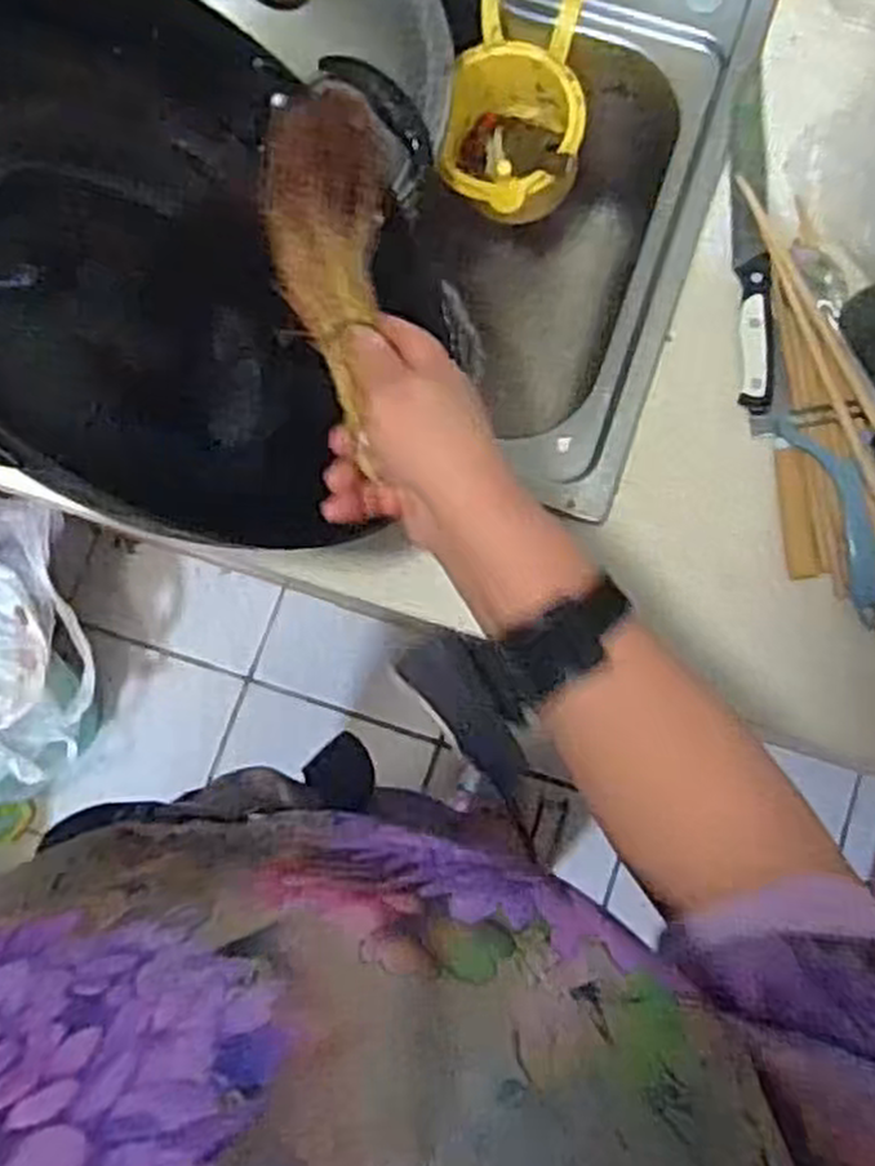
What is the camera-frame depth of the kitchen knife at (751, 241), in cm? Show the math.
Edges: (745, 77), (755, 414)
Actual size parallel to the image plane ≈ 22.9 cm
Size in the image = sqrt((755 - 745)^2 + (414 - 77)^2) = 337 px
Focal length ≈ 920 px
Distance from the camera = focal length * actual size / size in the image = 920 * 22.9 / 337 = 62.5 cm
